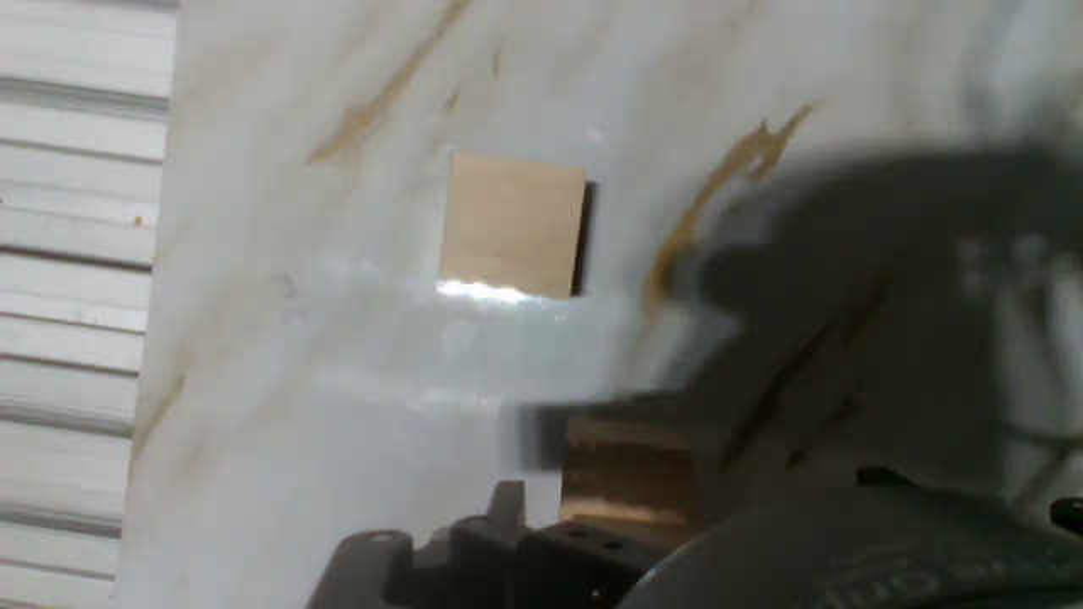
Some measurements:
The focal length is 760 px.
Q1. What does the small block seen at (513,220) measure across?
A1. ~4.9 cm.

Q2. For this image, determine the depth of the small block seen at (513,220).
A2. ~28.2 cm.

